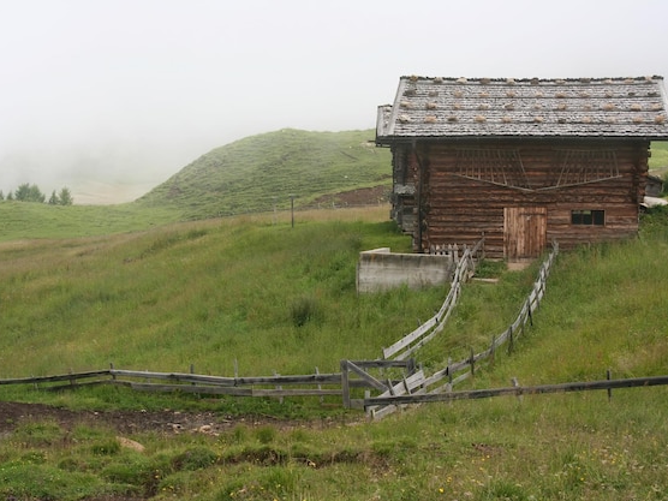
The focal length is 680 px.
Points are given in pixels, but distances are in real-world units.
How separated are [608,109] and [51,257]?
115 ft

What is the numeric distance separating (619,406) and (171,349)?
14950 mm

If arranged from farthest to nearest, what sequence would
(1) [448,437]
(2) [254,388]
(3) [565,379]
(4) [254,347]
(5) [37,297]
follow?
(5) [37,297] → (4) [254,347] → (2) [254,388] → (3) [565,379] → (1) [448,437]

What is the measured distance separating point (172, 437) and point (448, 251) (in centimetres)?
1356

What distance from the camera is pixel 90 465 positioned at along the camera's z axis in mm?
10699

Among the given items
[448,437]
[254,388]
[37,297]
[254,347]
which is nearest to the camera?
[448,437]

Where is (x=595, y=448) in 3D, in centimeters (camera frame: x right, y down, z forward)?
(330, 250, 849)

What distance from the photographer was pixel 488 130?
2396 cm

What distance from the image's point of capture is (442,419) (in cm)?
1149

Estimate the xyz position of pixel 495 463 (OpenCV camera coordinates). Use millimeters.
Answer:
(2033, 2676, 8491)

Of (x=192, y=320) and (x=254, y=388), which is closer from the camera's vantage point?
(x=254, y=388)

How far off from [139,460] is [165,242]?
104 feet

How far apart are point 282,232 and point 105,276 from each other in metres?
9.07

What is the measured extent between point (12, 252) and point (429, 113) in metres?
38.1

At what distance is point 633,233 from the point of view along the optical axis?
80.1 feet

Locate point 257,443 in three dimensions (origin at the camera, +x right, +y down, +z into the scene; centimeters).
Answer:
(-122, 309, 1087)

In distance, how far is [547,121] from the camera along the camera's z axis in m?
24.2

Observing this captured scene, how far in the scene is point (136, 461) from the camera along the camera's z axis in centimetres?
1074

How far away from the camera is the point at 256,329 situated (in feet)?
71.4

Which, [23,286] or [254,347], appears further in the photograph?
[23,286]

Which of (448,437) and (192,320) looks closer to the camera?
(448,437)

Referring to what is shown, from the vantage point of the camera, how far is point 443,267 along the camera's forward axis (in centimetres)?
2204

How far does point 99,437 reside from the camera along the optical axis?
13683 mm
